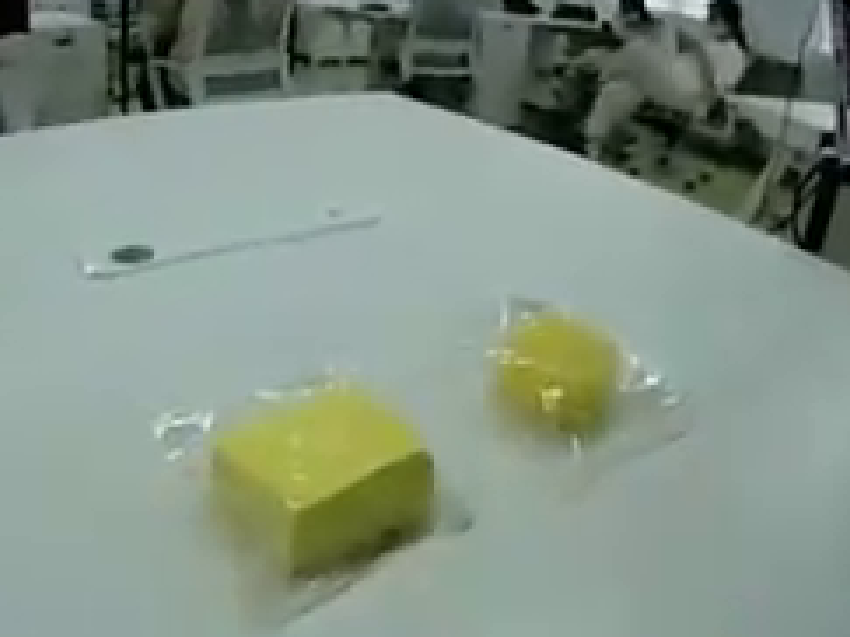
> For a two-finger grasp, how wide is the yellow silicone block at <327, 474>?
It measures about 101 millimeters.
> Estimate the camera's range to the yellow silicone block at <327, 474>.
334 millimeters, roughly.
